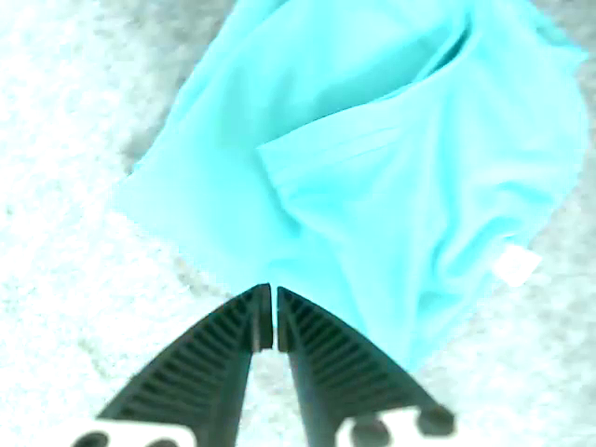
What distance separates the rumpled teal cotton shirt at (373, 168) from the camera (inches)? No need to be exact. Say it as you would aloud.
Seven inches.
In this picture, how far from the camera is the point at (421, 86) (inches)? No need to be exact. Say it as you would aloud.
Seven inches.
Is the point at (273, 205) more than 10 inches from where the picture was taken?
No.
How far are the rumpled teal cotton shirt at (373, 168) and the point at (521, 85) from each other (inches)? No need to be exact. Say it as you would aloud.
Three inches.
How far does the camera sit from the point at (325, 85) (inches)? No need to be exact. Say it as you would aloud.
Seven inches.
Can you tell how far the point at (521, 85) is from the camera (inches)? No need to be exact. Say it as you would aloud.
Seven inches.
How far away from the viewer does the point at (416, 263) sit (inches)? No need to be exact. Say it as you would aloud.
Eight inches.
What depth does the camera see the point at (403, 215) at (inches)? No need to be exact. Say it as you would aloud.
Eight inches.
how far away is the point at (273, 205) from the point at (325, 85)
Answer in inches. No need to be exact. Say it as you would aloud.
Two inches.
